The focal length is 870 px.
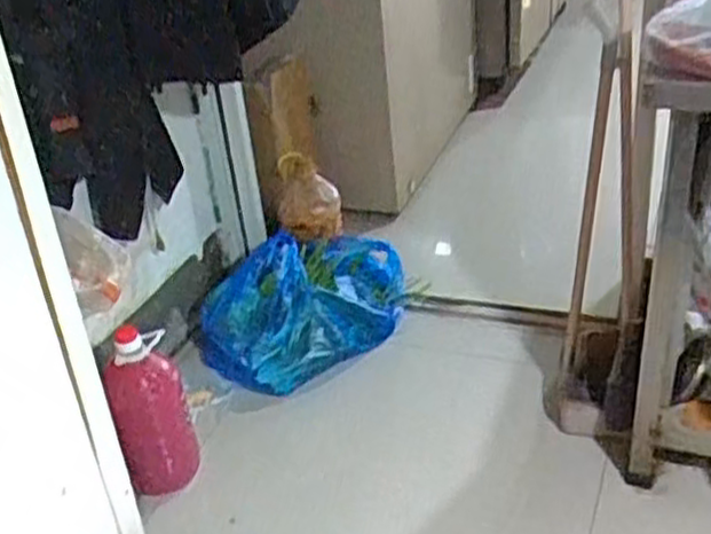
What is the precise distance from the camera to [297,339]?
1.92m

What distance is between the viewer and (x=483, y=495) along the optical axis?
5.454 ft

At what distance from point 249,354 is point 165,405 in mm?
332

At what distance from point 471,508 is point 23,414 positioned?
1.29 metres

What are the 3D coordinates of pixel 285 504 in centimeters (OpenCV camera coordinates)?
(-13.4, 45.5, 165.7)

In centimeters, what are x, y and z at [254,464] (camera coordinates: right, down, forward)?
(-20.0, 39.1, 171.2)

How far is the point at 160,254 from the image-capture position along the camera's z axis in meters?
1.93

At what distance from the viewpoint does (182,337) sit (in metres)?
2.06

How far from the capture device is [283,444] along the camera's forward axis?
1.75 m

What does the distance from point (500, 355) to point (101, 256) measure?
892 mm

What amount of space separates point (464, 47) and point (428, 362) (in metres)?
1.19

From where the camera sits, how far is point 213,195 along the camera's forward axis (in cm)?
208.2

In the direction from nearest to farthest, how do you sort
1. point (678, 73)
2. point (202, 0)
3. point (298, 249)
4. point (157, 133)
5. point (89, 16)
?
point (678, 73), point (89, 16), point (202, 0), point (157, 133), point (298, 249)

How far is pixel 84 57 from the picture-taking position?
1.51m

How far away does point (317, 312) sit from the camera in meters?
1.95

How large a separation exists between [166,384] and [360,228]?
1.04 metres

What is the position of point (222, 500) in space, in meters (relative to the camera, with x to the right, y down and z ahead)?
(-0.254, 0.445, 1.649)

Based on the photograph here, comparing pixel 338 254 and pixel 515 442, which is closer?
pixel 515 442

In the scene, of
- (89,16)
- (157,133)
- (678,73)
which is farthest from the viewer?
(157,133)

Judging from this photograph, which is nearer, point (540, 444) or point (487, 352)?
point (540, 444)

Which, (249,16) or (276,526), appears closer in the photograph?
(276,526)

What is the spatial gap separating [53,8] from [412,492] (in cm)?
108.4

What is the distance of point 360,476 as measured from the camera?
171.1cm
